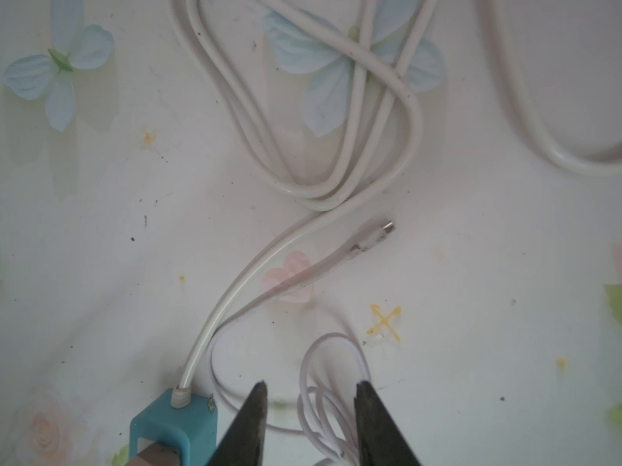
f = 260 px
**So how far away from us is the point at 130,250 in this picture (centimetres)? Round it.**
21 cm.

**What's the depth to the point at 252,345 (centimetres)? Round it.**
19 cm.

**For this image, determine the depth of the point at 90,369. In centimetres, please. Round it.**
22 cm.

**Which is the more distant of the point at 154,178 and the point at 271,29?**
The point at 154,178.

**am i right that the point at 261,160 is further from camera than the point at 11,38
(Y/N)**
N.

